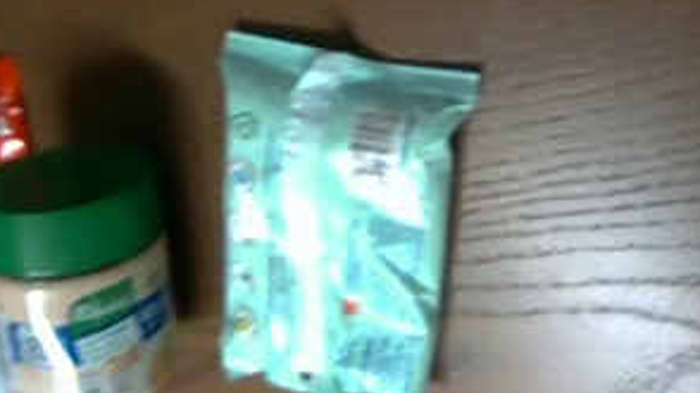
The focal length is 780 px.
1. Report the point-to-point distance between point (313, 329) and point (389, 120). Use inches. Just the number.
3.1
2. Report the point-to-point distance between point (208, 105) and point (670, 58). Use inches. Just the number.
6.1
3. Report the point-to-point distance between point (46, 27) and point (608, 329). Use inches. Just the number.
9.1
4. Compute the depth of point (208, 105) in camera coordinates. Use inches. Just the number.
10.9
